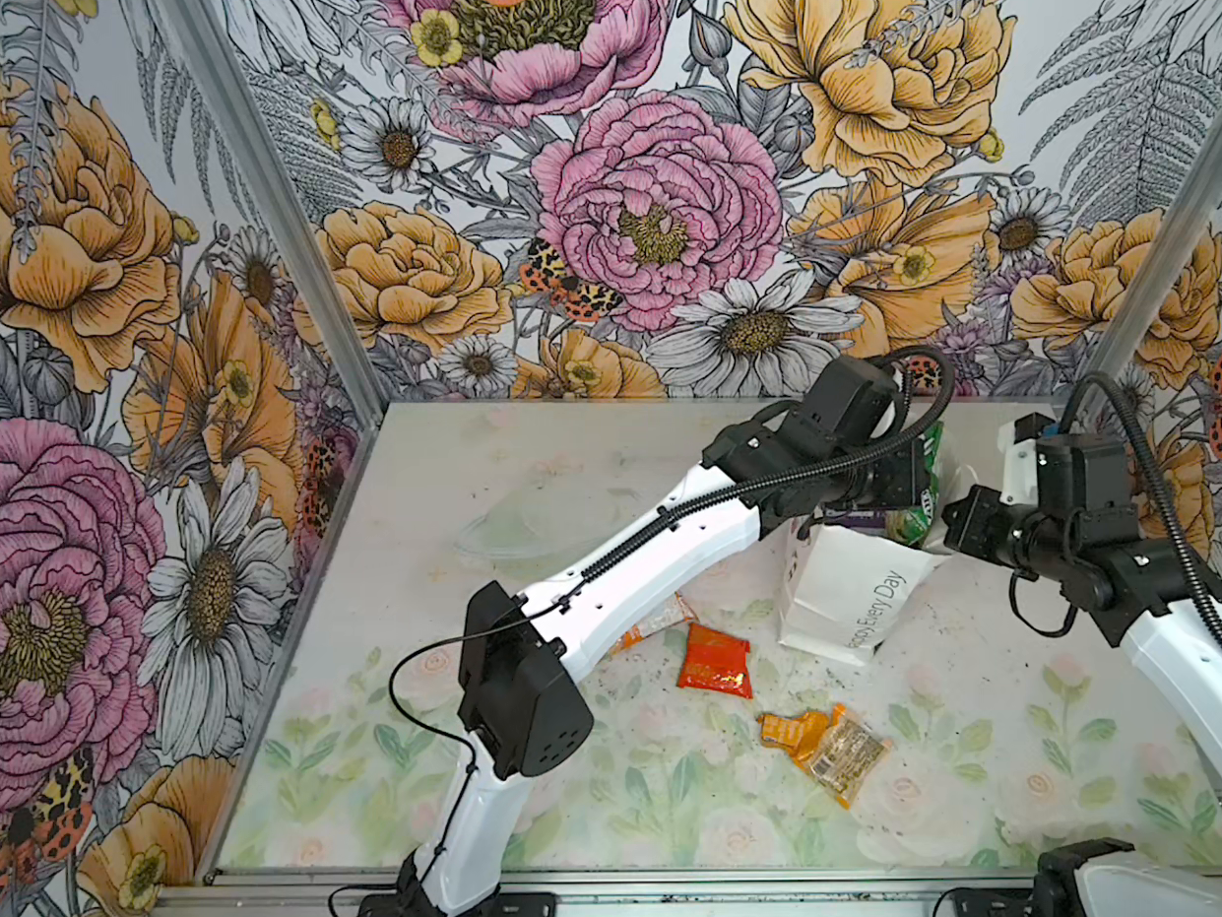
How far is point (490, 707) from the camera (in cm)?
53.4
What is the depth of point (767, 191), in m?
0.99
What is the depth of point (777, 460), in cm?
57.0
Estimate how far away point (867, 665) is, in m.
0.94
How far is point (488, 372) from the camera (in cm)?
121.9
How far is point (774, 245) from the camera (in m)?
1.05
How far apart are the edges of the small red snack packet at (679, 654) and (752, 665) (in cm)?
9.2
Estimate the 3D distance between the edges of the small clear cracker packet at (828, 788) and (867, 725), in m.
0.08
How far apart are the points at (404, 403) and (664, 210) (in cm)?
57.1
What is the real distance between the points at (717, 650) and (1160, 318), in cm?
80.7
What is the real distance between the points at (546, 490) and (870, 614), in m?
0.52
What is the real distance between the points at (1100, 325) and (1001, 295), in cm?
18.5
